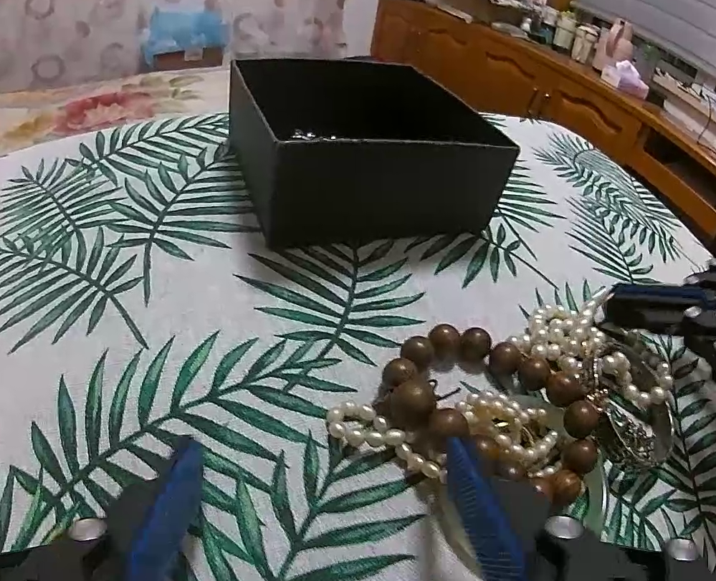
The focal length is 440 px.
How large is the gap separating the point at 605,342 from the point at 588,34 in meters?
1.771

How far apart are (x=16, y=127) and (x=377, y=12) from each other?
1857 mm

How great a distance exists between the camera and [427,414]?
0.139 meters

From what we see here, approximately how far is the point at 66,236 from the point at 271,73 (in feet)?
0.517

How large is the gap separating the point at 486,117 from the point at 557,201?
0.461ft

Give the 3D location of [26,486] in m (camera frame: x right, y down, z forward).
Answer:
(-0.108, 0.062, 0.103)

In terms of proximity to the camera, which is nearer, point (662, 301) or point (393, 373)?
point (393, 373)

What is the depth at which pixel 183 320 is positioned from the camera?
0.543 feet

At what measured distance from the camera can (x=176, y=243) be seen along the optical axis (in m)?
0.196

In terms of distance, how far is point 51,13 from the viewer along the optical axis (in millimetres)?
1245

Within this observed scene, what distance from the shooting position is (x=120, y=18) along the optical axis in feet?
4.754

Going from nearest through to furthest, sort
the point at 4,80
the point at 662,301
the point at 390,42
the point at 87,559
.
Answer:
1. the point at 87,559
2. the point at 662,301
3. the point at 4,80
4. the point at 390,42

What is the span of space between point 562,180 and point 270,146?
0.271 metres

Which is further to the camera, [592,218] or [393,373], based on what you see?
[592,218]

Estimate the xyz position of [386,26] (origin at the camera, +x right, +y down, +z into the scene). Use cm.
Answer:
(16.9, -136.5, 197.7)

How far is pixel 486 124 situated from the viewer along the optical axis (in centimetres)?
23.1

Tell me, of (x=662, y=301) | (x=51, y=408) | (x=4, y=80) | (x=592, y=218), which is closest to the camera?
(x=51, y=408)

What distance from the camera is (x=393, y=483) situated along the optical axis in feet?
0.441

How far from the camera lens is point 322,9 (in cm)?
183.8

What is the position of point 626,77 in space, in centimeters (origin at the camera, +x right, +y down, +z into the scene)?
(89.4, -71.8, 113.6)

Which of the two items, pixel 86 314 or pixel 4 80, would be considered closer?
pixel 86 314

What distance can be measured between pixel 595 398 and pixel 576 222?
0.174m

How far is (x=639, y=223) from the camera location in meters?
0.323
